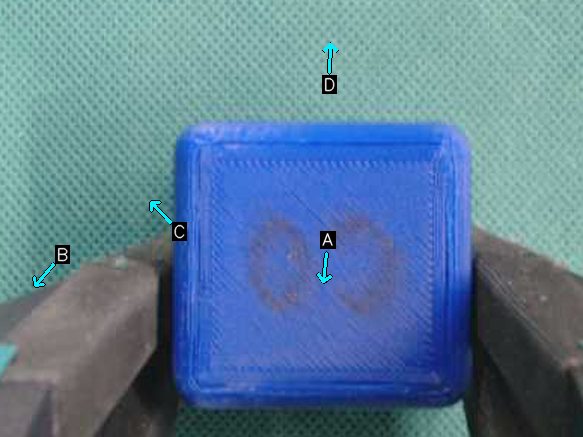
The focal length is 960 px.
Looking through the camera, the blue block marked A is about 5 inches away.
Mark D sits 7 inches from the camera.
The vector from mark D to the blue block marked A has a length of 2 inches.
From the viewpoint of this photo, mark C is 7 inches away.
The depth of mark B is 7 inches.
